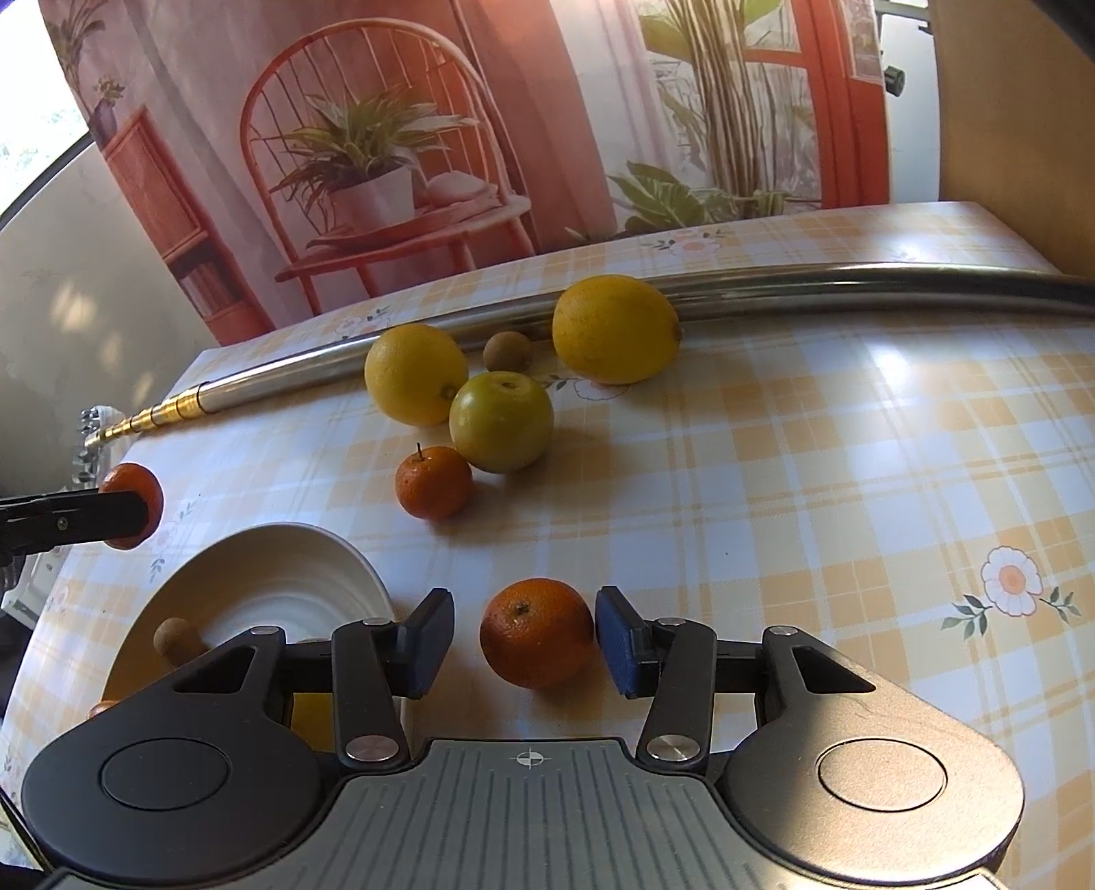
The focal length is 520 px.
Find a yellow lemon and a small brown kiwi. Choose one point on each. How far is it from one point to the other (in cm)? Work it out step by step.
Yellow lemon: at (416, 369), depth ≈ 25.3 cm
Small brown kiwi: at (507, 350), depth ≈ 28.5 cm
Gap across the image ≈ 4.8 cm
Depth gap = 28.5 − 25.3 = 3.2 cm
Straight-line distance = √(gap across the image² + depth gap²) = √(4.8² + 3.2²) = 5.8 cm
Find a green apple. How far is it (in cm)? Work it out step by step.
Position in the image: (499, 415)
Opposite edges: (449, 422), (553, 422)
Apparent size = 553 − 449 = 104 px
Real size ≈ 4.6 cm
Distance from the camera = focal length × real size ÷ apparent size = 520 × 4.6 ÷ 104 = 23.0 cm
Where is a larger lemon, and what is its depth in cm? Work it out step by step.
Position in the image: (614, 326)
Opposite edges: (551, 329), (679, 329)
Apparent size = 679 − 551 = 128 px
Real size ≈ 6.1 cm
Distance from the camera = focal length × real size ÷ apparent size = 520 × 6.1 ÷ 128 = 24.8 cm
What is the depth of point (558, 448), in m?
0.25
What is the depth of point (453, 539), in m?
0.23
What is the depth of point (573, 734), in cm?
15.7
